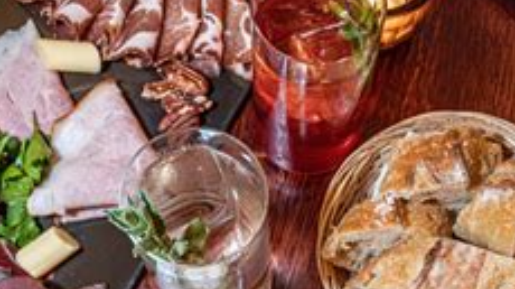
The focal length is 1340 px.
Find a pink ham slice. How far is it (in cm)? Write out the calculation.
Position in the image: (90, 155)
Endpoints: (59, 213), (119, 90)
Apparent size = √((119 - 59)² + (213 - 90)²) = 137 px
Actual size ≈ 9.3 cm
Distance = focal length · actual size / apparent size = 1340 · 9.3 / 137 = 91.0 cm
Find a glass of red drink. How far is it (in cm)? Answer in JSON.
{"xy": [314, 54], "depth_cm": 88.9}
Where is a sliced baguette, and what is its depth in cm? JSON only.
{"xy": [453, 281], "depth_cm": 80.8}
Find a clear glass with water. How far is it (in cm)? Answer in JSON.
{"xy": [225, 216], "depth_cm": 88.2}
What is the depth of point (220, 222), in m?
0.880
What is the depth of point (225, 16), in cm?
95.8
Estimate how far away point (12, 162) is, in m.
0.909
